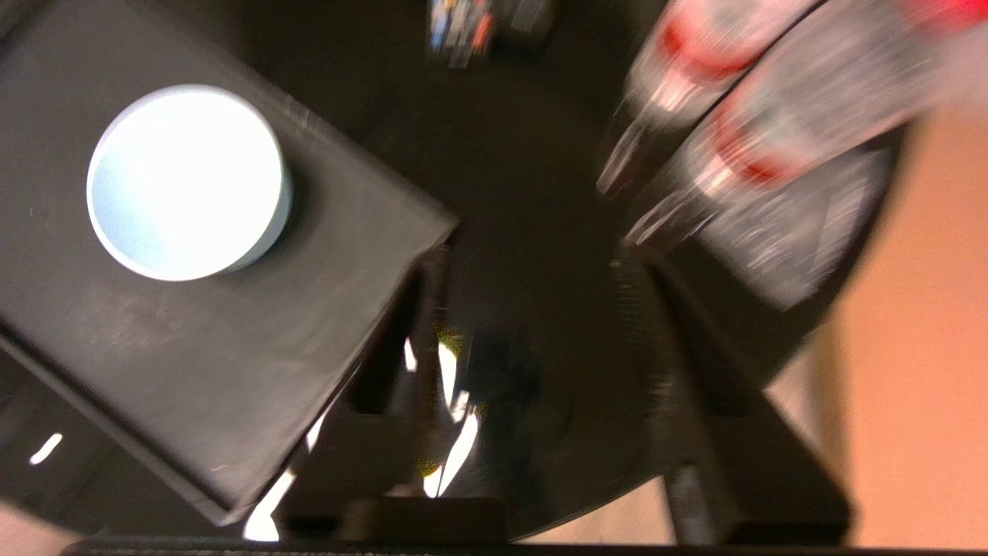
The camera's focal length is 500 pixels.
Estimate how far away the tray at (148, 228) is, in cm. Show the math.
Actual size ~ 25.0 cm
Edge pixels: (39, 377), (259, 78)
Size in pixels = sqrt((259 - 39)**2 + (377 - 78)**2) = 371 px
Distance = focal length * actual size / size in pixels = 500 * 25.0 / 371 = 33.7 cm
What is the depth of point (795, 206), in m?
0.350
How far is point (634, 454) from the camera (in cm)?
33.3
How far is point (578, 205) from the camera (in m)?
0.357
